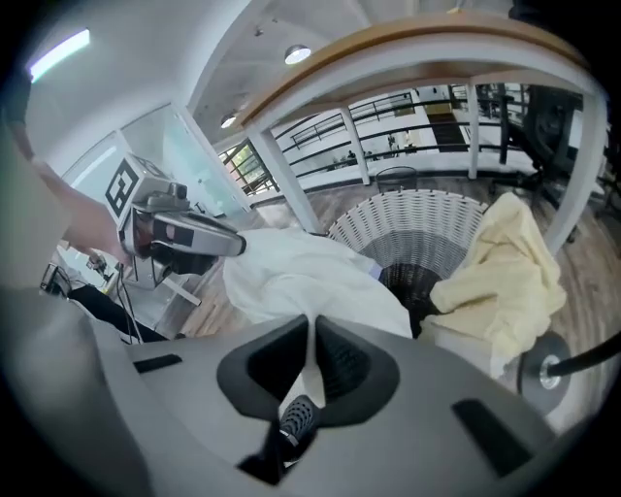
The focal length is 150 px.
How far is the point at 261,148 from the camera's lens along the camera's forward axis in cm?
38.6

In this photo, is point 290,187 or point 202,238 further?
point 290,187

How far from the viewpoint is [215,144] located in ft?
12.097

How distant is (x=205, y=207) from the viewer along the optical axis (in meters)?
3.239

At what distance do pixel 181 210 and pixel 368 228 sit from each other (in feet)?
1.401

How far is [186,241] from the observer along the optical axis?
4.90 inches

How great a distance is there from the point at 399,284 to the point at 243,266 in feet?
1.884

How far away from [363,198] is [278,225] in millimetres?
844

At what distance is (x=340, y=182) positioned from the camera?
1403mm

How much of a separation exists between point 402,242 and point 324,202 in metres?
1.015

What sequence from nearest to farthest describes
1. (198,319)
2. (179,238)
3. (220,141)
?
(179,238) → (198,319) → (220,141)

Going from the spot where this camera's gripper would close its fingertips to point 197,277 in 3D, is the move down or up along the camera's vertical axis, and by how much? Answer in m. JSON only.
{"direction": "down", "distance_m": 0.345}

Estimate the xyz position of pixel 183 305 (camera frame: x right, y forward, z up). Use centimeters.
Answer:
(-143.4, 125.7, -66.1)

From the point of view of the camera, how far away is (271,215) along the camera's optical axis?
69.90 inches

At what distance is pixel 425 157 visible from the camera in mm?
1017

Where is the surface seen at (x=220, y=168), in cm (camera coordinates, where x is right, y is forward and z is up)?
(-145.1, 194.0, 123.1)

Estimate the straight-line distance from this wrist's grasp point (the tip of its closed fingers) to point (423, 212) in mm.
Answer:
415

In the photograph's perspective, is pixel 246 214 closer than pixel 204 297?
No

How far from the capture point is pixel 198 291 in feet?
4.280

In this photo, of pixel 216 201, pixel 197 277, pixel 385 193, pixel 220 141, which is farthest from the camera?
pixel 220 141

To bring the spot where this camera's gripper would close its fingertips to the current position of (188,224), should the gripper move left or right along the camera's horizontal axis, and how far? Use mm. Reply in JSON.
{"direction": "left", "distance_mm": 118}

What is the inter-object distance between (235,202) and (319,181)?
5.396ft

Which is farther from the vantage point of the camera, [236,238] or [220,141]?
[220,141]

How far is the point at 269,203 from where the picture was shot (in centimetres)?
215.9

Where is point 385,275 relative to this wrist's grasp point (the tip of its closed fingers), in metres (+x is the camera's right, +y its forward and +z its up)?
(0.286, 0.411, -0.058)

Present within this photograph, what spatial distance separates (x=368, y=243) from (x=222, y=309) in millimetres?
1097

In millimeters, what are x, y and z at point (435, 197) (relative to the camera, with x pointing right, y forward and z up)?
(305, 292, 121)
